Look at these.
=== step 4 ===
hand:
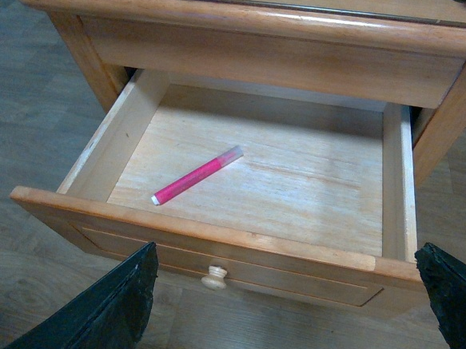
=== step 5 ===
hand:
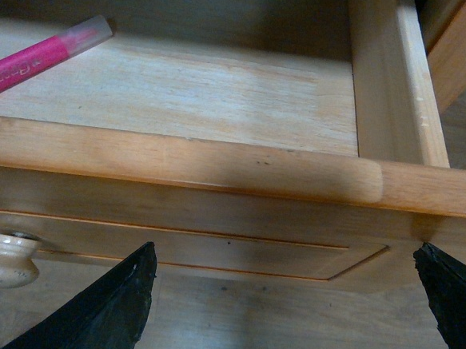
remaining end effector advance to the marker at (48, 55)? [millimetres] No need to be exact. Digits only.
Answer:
156
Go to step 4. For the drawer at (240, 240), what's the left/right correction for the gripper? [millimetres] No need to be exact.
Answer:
20 to the left
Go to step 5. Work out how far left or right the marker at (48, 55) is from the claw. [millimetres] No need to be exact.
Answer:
152 to the left
